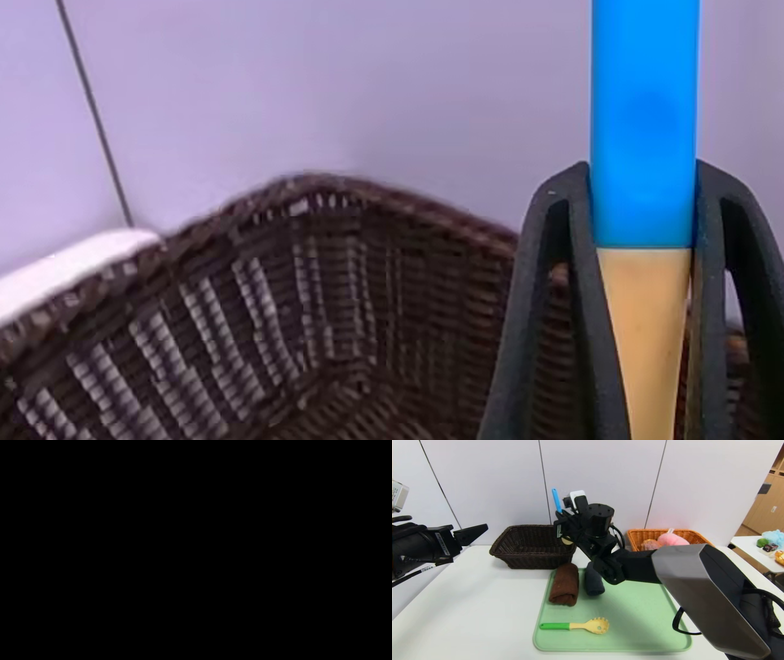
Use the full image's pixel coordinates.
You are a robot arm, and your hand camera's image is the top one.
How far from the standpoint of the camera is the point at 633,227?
0.123 m

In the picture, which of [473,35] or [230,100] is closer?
[473,35]

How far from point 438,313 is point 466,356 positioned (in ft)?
0.079

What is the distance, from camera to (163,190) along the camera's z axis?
0.602 meters

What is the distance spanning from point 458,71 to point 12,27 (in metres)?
0.319

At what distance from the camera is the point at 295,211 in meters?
0.422

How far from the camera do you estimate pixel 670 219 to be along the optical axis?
0.121m

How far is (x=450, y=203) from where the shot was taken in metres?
0.387

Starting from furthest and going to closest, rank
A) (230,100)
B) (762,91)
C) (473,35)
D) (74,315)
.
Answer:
1. (230,100)
2. (74,315)
3. (473,35)
4. (762,91)

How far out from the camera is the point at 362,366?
1.485ft

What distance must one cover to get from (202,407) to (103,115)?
266 mm

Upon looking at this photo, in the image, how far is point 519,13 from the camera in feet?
1.029

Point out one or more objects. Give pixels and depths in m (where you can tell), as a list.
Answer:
- spoon [643,19]
- basket [111,384]: 0.384 m

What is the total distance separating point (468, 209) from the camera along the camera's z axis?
14.96 inches

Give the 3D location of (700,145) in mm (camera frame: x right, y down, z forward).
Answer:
(105, -26, 274)

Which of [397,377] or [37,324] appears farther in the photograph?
[397,377]

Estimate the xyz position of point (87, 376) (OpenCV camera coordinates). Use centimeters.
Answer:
(-12.2, 6.5, 37.6)

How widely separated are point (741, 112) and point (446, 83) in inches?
5.38
